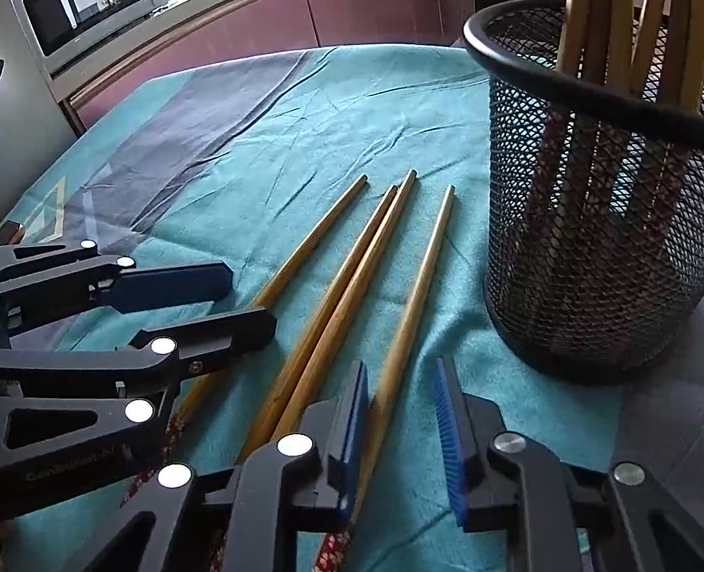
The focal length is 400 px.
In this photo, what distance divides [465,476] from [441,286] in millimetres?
87

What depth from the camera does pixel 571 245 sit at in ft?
0.264

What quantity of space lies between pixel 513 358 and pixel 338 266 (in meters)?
0.081

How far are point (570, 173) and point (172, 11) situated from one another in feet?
2.831

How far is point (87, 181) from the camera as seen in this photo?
1.005 feet

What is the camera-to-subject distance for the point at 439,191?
18.3cm

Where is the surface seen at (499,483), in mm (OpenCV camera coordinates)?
(28, 40, 68)

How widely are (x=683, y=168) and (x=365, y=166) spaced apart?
173 millimetres

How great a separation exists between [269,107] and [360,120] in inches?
3.56

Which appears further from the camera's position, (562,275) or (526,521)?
(562,275)

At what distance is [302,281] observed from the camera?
0.167 meters

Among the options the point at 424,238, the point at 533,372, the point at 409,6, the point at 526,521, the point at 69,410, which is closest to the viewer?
the point at 526,521

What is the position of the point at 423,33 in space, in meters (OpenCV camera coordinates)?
(0.310, -1.199, 1.582)

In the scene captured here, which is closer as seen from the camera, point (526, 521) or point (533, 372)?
point (526, 521)

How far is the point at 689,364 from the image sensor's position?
100 millimetres

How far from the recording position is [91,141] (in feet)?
1.238

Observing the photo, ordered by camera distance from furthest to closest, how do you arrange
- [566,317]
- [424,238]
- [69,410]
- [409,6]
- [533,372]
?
1. [409,6]
2. [424,238]
3. [533,372]
4. [566,317]
5. [69,410]

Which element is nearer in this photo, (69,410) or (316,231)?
(69,410)

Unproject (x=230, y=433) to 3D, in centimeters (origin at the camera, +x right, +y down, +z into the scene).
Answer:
(-4.5, 5.3, 13.1)

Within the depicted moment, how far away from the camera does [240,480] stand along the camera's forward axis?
68mm

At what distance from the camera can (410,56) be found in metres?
0.271

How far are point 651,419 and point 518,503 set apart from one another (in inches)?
2.91

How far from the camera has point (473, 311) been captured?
0.454ft
